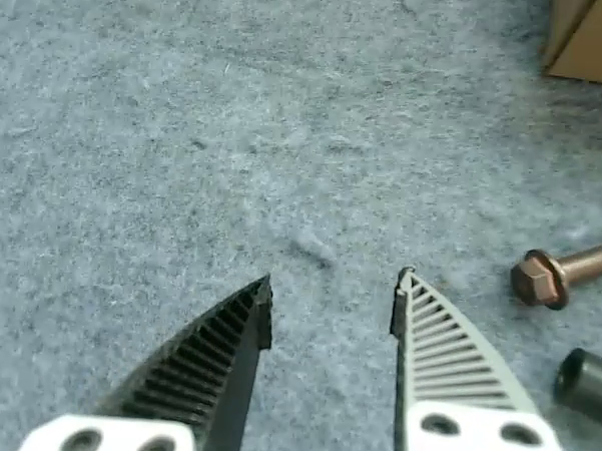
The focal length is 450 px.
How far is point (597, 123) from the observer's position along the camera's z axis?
17.3 cm

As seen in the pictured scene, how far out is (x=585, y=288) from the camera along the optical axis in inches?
6.10

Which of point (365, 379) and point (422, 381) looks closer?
point (422, 381)

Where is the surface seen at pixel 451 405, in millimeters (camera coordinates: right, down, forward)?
(26, 31, 78)

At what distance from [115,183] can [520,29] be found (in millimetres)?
183

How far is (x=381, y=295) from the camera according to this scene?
0.534 ft

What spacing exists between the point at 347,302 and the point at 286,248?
0.099 feet

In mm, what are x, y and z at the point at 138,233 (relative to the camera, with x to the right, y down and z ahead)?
(-66, 3, 182)

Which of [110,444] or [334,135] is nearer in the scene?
[110,444]

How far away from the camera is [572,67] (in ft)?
0.561

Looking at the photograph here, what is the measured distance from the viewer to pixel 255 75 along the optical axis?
0.666 ft

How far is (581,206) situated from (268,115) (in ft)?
0.411

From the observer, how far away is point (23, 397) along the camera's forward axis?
0.169 meters

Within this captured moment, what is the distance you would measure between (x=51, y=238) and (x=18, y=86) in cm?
8.7

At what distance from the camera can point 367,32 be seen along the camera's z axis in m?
0.202

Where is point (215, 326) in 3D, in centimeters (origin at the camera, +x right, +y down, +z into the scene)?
(-2.1, 2.4, 10.9)

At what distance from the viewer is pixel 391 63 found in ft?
0.640

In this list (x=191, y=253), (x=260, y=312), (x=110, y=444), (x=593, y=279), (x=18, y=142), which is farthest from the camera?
(x=18, y=142)

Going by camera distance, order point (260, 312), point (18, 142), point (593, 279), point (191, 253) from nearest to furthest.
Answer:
point (260, 312) → point (593, 279) → point (191, 253) → point (18, 142)

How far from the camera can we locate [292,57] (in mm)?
203

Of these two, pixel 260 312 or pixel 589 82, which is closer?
pixel 260 312

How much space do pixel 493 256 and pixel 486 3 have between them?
114mm

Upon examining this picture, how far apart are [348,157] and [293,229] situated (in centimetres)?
3.7
